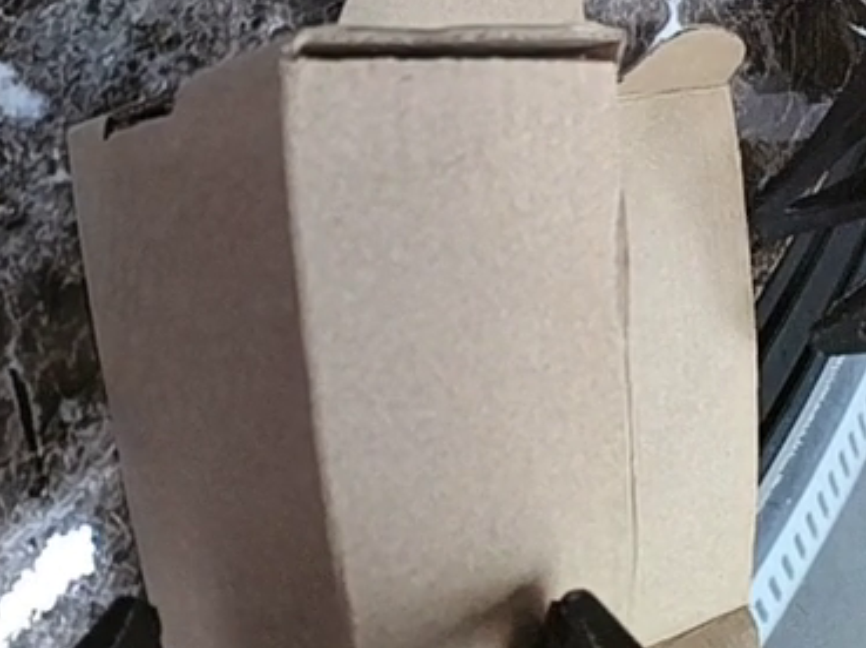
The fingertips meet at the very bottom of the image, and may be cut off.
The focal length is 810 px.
I need to point straight at the box at [418, 264]. How much left/right, how much up/down?
Answer:
0.5 cm right, 4.8 cm up.
how much further forward from fingertips to the box at [418, 264]
Answer:
About 1.1 cm.
